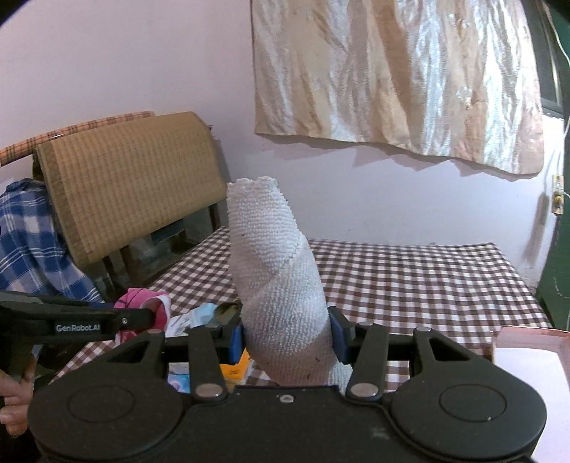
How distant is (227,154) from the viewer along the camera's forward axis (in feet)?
4.008

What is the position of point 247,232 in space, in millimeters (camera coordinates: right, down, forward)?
(-16, -6, 107)

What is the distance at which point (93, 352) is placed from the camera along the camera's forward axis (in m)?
0.315

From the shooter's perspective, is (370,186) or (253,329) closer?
(253,329)

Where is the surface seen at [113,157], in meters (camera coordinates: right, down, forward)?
(-0.600, -0.305, 0.732)

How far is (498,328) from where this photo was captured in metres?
0.339

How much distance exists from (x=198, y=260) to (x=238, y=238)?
0.569 meters

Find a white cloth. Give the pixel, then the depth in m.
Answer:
(278,281), 0.102 m

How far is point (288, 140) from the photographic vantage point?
1.081 metres

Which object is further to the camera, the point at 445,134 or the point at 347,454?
the point at 445,134

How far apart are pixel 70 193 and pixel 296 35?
1.016 metres

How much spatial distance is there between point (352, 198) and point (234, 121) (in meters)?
0.650

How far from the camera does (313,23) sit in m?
0.785

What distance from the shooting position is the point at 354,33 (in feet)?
2.498

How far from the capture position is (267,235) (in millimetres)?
105

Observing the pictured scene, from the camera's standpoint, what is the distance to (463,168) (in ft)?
2.736

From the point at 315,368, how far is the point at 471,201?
108.3cm

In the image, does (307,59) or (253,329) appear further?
(307,59)
